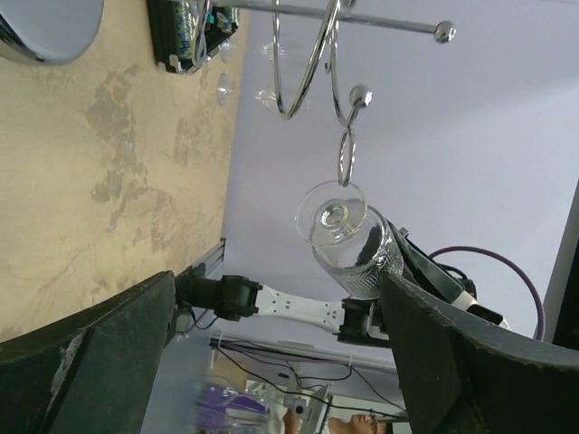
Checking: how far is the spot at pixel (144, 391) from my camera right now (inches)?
The spot at pixel (144, 391) sits 5 inches from the camera.
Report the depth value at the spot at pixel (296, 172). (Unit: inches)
From the viewpoint of this photo, the spot at pixel (296, 172) is 39 inches away.
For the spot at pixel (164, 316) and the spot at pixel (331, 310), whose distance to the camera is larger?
Given the spot at pixel (164, 316) and the spot at pixel (331, 310), the farther one from the lens is the spot at pixel (331, 310).
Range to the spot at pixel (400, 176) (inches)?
From the viewpoint of this photo, the spot at pixel (400, 176) is 38 inches away.
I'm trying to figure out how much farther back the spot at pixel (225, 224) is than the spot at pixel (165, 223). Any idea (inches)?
Relative to the camera, the spot at pixel (225, 224) is deeper than the spot at pixel (165, 223) by 17 inches.
